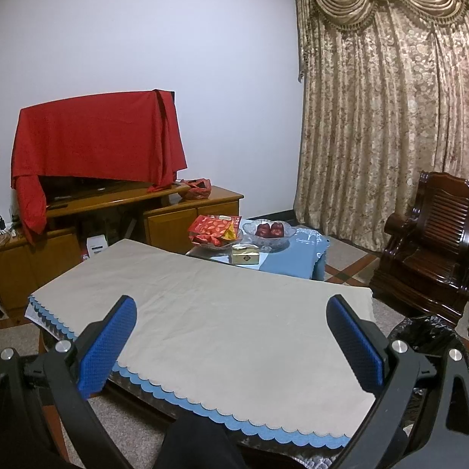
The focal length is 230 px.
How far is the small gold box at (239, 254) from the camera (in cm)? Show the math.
Actual size ≈ 12.9 cm
Edge pixels: (229, 254), (259, 254)
Size in the image = 259 - 229 = 30 px
Depth = focal length × actual size / size in the image = 230 × 12.9 / 30 = 98.9 cm
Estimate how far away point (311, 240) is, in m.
1.266
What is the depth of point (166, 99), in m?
1.377
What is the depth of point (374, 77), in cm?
170.3
